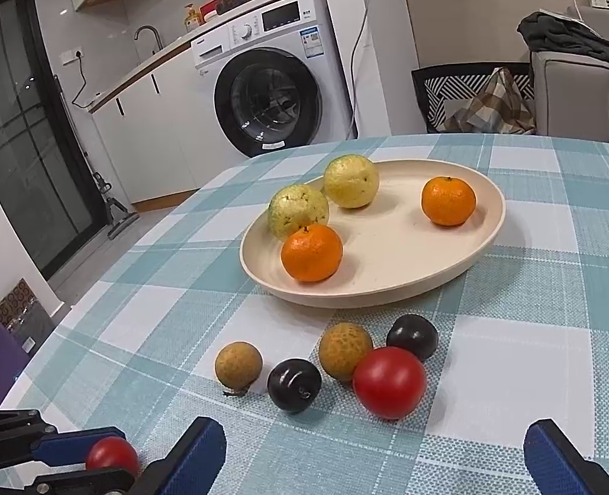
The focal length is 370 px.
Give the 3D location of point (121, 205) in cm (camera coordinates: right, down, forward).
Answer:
(-131.7, -35.6, 236.5)

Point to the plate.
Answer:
[394, 275]

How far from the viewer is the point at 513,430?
12.0cm

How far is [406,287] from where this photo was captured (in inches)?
7.33

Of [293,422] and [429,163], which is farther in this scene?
[429,163]

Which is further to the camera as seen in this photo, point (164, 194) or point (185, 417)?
point (164, 194)

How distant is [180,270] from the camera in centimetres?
35.6

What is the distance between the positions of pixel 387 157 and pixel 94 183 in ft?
7.93

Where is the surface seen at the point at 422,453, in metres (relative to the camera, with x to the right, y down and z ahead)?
(0.047, 0.085, 0.127)

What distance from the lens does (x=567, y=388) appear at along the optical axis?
125 millimetres

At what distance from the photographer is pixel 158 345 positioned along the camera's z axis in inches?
10.25

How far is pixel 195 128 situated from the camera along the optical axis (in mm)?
1691

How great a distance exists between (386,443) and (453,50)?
1755 millimetres

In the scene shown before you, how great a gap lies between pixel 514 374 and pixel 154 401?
0.22 meters

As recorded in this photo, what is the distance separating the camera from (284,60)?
120.5cm

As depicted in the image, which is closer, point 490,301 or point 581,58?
point 490,301

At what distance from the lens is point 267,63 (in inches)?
48.94

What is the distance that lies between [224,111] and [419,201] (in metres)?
1.34
